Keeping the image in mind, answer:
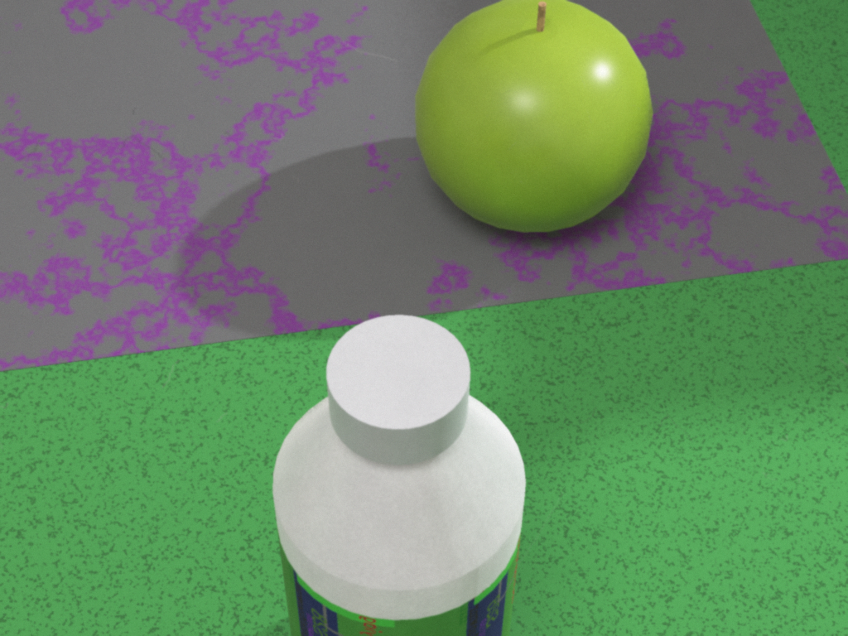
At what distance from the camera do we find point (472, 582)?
0.329 m

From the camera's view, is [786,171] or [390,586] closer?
[390,586]

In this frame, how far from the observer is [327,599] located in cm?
33.4

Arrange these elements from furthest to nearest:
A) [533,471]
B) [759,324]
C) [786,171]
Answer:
[786,171]
[759,324]
[533,471]

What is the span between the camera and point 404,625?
333 mm

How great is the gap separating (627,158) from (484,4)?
0.145 meters

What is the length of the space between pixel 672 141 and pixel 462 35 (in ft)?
0.349

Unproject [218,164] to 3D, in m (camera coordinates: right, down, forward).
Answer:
(-0.075, -0.056, 0.535)

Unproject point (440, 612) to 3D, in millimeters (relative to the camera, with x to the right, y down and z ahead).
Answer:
(4, 66, 332)

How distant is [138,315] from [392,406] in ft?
0.683

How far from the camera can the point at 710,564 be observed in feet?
1.416

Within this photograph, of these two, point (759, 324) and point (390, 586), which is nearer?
point (390, 586)

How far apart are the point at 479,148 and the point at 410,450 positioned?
0.183m

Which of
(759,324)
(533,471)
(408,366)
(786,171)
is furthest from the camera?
(786,171)

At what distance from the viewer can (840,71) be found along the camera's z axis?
0.571 m

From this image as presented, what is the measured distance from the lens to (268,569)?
429 mm

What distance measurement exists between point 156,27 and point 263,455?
0.211 metres

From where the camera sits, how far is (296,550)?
1.080 ft

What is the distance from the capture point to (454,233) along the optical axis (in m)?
0.514

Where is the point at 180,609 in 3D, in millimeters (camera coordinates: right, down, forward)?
(-70, 83, 421)

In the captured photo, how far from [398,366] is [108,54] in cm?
31.1

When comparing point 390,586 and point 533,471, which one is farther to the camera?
point 533,471

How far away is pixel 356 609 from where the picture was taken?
33.1cm
